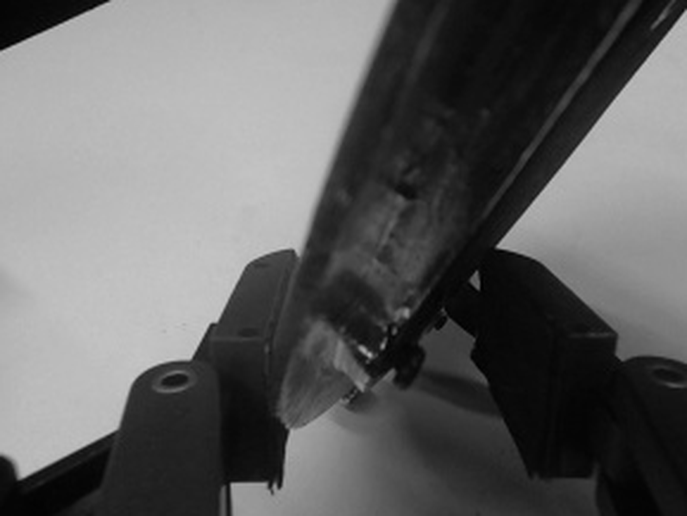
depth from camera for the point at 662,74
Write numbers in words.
twenty-four centimetres
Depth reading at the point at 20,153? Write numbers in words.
twenty-seven centimetres
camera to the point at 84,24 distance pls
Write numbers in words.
forty centimetres
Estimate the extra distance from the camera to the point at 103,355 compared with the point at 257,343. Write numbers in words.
ten centimetres
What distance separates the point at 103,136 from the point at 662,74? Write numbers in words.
twenty-eight centimetres
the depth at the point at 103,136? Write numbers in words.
twenty-seven centimetres
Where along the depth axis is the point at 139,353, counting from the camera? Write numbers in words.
seventeen centimetres
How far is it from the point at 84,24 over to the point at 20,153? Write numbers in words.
eighteen centimetres
